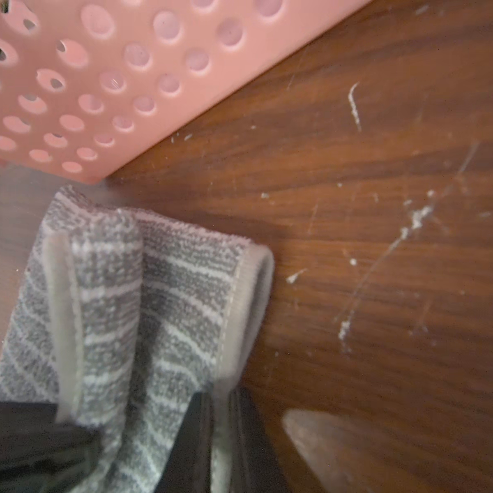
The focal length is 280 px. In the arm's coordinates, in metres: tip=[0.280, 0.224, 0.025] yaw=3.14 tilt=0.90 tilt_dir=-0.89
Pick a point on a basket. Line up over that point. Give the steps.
Basket: pixel (79, 77)
Going straight down, the gripper lands at: (228, 396)
Offset right in the picture ≈ -0.027 m
Offset up in the picture ≈ 0.108 m
Picture right, in the arm's axes = (cos(yaw), sin(yaw)) = (cos(3.14), sin(3.14)) = (-1.000, 0.002)
Picture up, in the arm's axes = (-sin(yaw), cos(yaw)) = (-0.002, -1.000)
Move = offset right × picture right + offset up × picture up = -0.027 × (-1.000, 0.002) + 0.108 × (-0.002, -1.000) = (0.027, -0.108) m
Target = tip + move = (0.280, 0.224) + (0.027, -0.108) = (0.307, 0.116) m
Distance to move = √(0.027² + (-0.108)²) = 0.111 m
Already lined up (within 0.02 m)? 0.111 ≥ 0.02, so no
